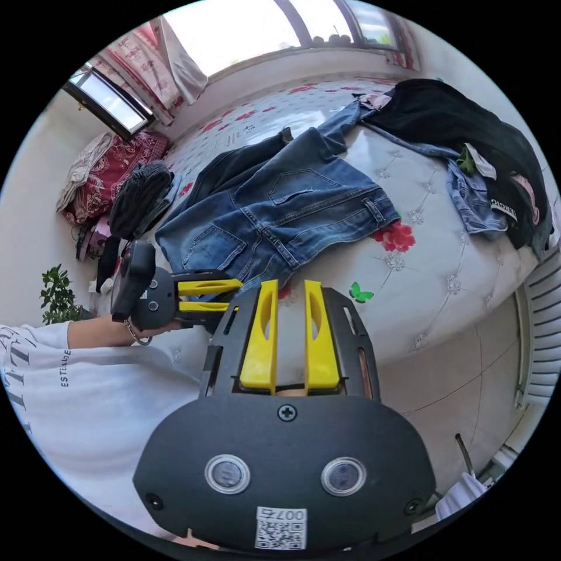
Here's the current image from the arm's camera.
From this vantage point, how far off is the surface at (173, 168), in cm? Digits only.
79.2
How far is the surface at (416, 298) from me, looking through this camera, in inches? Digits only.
8.5
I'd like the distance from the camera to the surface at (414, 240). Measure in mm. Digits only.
239
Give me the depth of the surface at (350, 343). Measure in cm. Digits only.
7.2
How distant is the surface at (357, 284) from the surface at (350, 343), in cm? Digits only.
21.2
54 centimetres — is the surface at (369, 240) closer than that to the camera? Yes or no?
Yes
